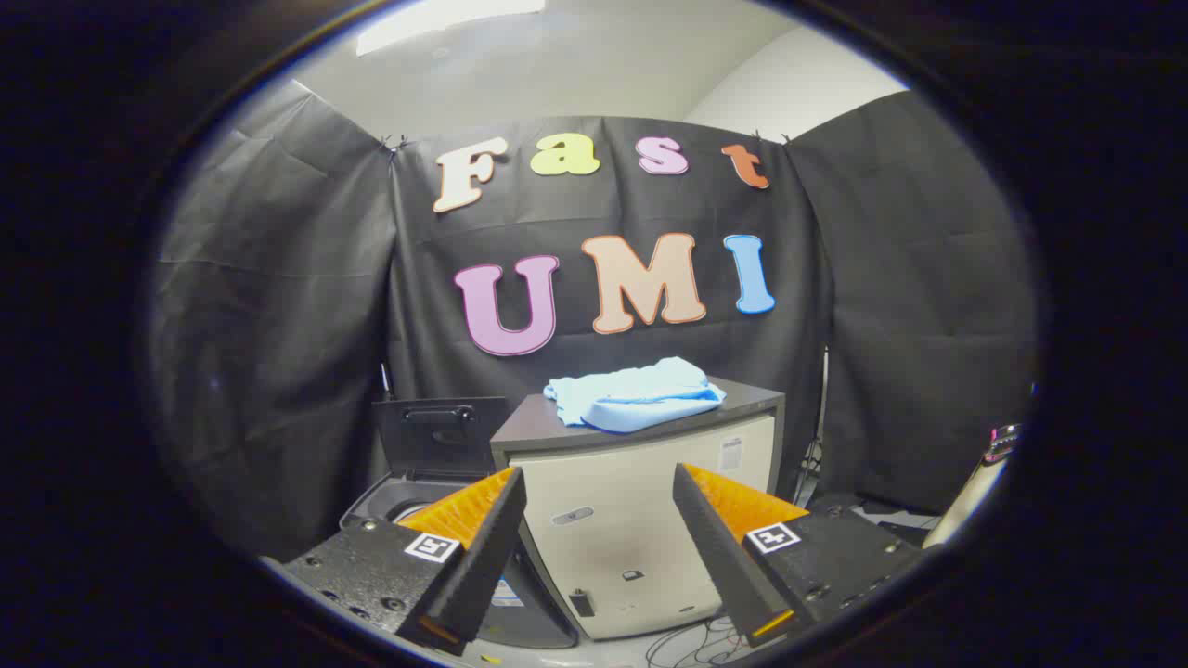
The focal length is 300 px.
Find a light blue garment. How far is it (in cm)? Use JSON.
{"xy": [628, 400], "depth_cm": 34.1}
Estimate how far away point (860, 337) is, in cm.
83.3
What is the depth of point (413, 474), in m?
0.55
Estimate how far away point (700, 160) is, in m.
0.89
